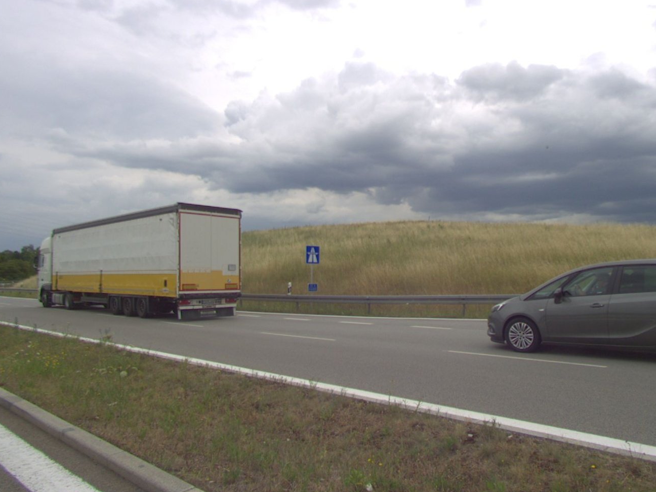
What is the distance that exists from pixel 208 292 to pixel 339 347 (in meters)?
8.25

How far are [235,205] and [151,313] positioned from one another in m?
5.28

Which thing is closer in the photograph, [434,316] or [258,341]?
[258,341]

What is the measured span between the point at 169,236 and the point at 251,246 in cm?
284

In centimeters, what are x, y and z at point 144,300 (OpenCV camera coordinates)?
(-696, 201, 1957)

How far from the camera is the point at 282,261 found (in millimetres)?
37757

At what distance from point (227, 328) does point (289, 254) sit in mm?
26699

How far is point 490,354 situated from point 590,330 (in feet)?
5.64

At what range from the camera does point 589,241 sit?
32.3 meters

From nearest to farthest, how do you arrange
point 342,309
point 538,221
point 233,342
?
point 233,342, point 342,309, point 538,221

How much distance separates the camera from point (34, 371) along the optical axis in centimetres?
802

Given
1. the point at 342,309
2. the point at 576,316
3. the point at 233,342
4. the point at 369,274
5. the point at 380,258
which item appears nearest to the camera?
the point at 576,316

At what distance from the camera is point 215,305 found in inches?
699

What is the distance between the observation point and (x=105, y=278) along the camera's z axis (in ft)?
73.0

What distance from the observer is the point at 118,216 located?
21411 mm

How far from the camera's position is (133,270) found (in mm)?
20230

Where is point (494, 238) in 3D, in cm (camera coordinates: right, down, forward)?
(1191, -54, 3538)

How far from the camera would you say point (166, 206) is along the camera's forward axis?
18390mm

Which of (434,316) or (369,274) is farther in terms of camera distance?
(369,274)

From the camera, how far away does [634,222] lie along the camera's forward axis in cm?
4009

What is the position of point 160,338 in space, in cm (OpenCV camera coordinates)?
(-413, 224, 1267)

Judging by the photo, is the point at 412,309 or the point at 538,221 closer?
the point at 412,309

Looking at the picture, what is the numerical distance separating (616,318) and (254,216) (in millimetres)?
13355
